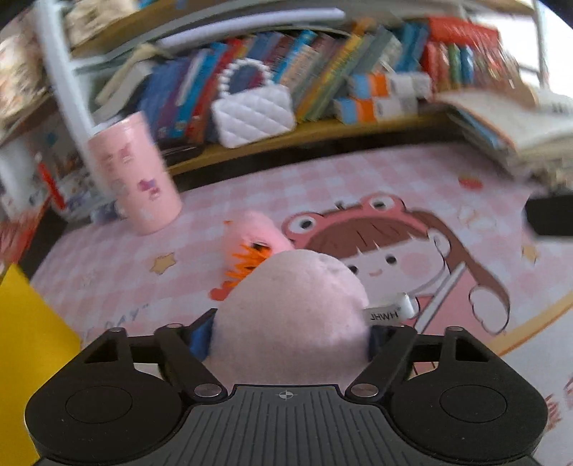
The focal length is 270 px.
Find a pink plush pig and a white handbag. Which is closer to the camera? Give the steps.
Pink plush pig: pixel (291, 324), depth ≈ 10.8 cm
White handbag: pixel (257, 114), depth ≈ 38.8 cm
Comparison: 10.8 < 38.8
Answer: pink plush pig
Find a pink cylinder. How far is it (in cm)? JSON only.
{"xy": [130, 161], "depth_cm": 28.8}
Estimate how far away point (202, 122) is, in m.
0.429
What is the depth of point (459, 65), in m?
0.414
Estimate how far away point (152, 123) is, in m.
0.432
